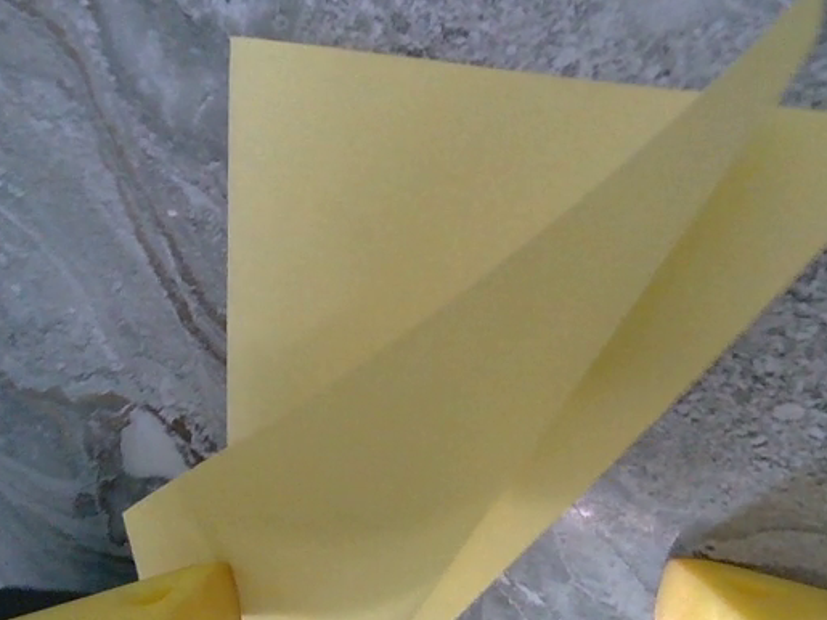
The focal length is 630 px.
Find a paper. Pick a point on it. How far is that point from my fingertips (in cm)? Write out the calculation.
Where the fingertips would meet: at (454, 591), depth ≈ 9.3 cm
Paper: at (488, 265), depth ≈ 8.8 cm
Ahead = object depth - fingertip depth = 8.8 - 9.3 = -0.5 cm
Right of the fingertips ≈ 0.5 cm
Down from the fingertips ≈ -4.8 cm
Straight-line distance = √(ahead² + right² + down²) = √((-0.5)² + 0.5² + (-4.8)²) = 4.9 cm
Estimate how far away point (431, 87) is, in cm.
8.5
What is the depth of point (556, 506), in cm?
9.5
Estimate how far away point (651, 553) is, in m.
0.093
